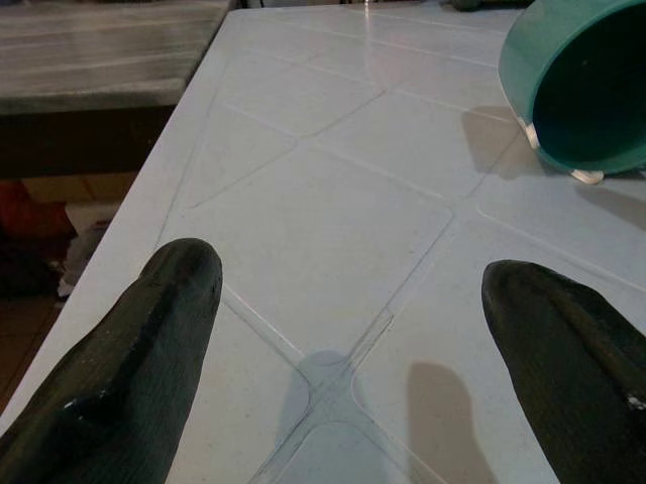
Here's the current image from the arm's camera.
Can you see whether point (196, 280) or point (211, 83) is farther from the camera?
point (211, 83)

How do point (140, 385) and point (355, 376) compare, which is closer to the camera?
point (140, 385)

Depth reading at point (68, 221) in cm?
100.5

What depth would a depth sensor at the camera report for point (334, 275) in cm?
16.6

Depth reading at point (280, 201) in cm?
20.7

